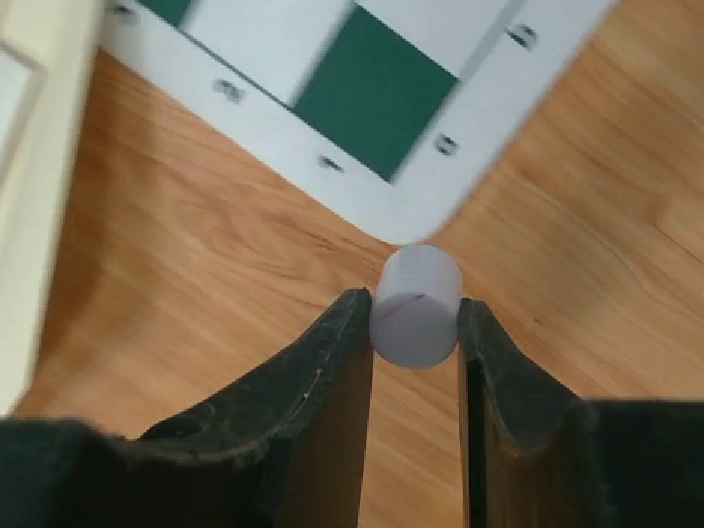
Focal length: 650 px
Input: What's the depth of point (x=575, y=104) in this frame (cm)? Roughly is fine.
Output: 17 cm
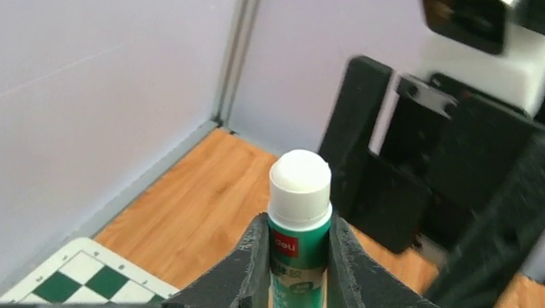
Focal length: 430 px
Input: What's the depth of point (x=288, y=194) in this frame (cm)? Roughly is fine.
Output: 12 cm
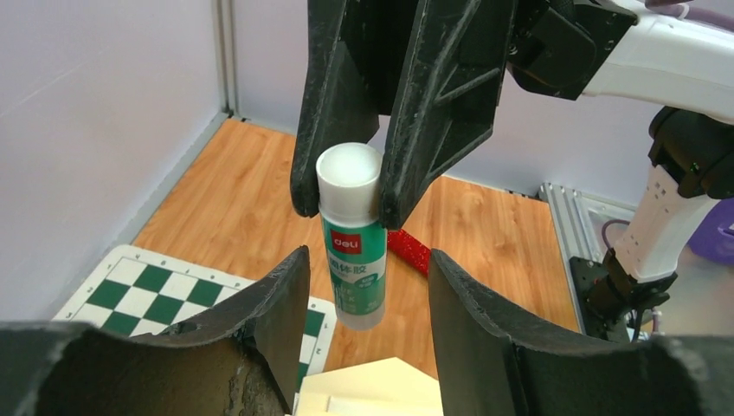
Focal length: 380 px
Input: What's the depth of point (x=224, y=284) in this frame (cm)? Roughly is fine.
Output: 53 cm
